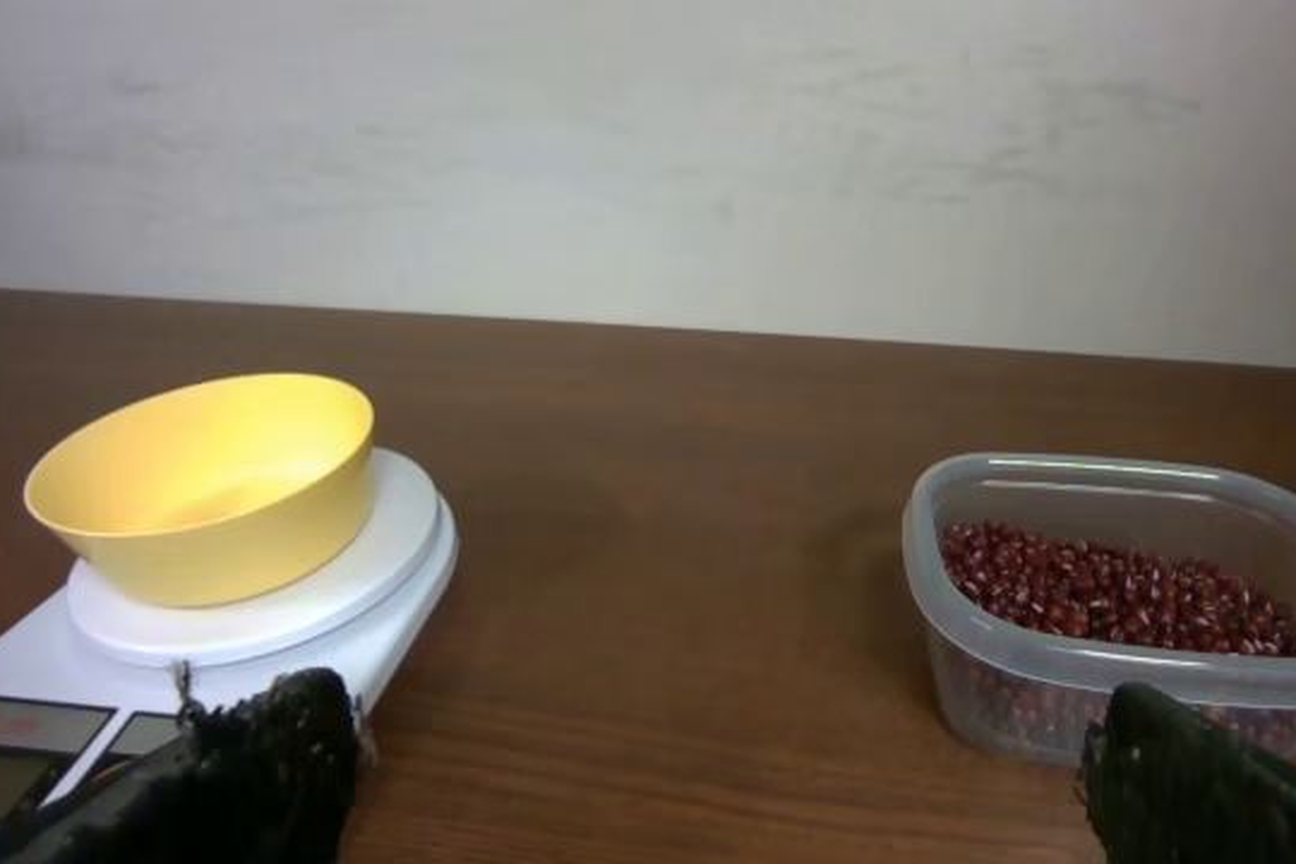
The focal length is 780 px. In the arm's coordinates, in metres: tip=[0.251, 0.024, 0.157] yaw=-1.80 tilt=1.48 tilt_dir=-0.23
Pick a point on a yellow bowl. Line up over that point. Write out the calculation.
Yellow bowl: at (202, 493)
Going straight down, the gripper lands: below the image
Gap right in the image ≈ -0.240 m
Gap up in the image ≈ 0.224 m
Image right, in the arm's axes = (cos(yaw), sin(yaw)) = (cos(-1.80), sin(-1.80)) = (-0.227, -0.974)
Image up, in the arm's axes = (-sin(yaw), cos(yaw)) = (0.974, -0.227)
Move = gap right × image right + gap up × image up = -0.240 × (-0.227, -0.974) + 0.224 × (0.974, -0.227) = (0.273, 0.183) m
New position = tip + move = (0.251, 0.024) + (0.273, 0.183) = (0.524, 0.207) m
Distance to move = √(0.273² + 0.183²) = 0.329 m
Lined up before moving (within 0.02 m)? 0.329 ≥ 0.02, so no
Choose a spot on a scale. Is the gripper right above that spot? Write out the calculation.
Scale: at (75, 699)
Going straight down, the gripper lands: below the image
Gap right in the image ≈ -0.235 m
Gap up in the image ≈ 0.127 m
Image right, in the arm's axes = (cos(yaw), sin(yaw)) = (cos(-1.80), sin(-1.80)) = (-0.227, -0.974)
Image up, in the arm's axes = (-sin(yaw), cos(yaw)) = (0.974, -0.227)
Move = gap right × image right + gap up × image up = -0.235 × (-0.227, -0.974) + 0.127 × (0.974, -0.227) = (0.177, 0.200) m
New position = tip + move = (0.251, 0.024) + (0.177, 0.200) = (0.428, 0.224) m
Distance to move = √(0.177² + 0.200²) = 0.267 m
Lined up (within 0.02 m)? 0.267 ≥ 0.02, so no
